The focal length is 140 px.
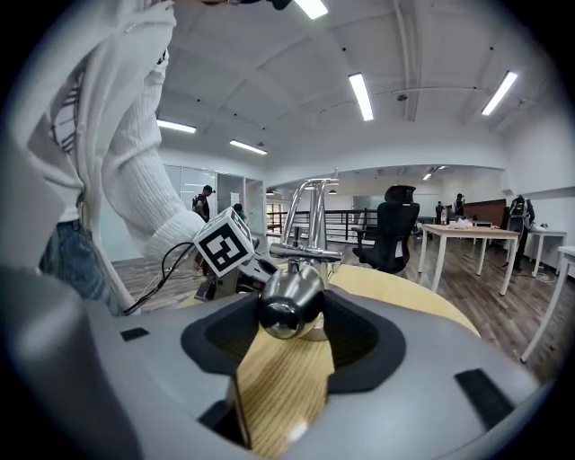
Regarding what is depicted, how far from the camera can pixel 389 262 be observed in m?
1.11

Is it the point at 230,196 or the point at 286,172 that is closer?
the point at 230,196

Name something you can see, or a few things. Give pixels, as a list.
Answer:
- twin chrome rods (305, 209)

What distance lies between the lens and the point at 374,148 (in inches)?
123.45

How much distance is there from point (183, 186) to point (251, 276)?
4.46 meters

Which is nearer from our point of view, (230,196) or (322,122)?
(322,122)

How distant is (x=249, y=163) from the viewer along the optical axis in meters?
5.06

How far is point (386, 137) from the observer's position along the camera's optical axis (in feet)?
9.39

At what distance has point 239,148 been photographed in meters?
4.61

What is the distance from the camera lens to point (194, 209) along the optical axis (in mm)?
2748

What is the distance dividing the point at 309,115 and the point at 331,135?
0.98 meters

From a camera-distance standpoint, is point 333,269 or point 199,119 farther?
point 199,119

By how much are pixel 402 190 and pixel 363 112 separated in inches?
83.81

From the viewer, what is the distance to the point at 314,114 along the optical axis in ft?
10.60

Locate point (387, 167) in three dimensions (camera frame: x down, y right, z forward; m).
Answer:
(-1.598, 2.690, 3.051)

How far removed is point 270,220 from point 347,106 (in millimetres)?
5001

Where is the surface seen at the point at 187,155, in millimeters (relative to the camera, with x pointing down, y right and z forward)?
(-2093, -3035, 3209)

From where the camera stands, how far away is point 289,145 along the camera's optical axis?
4.83 metres
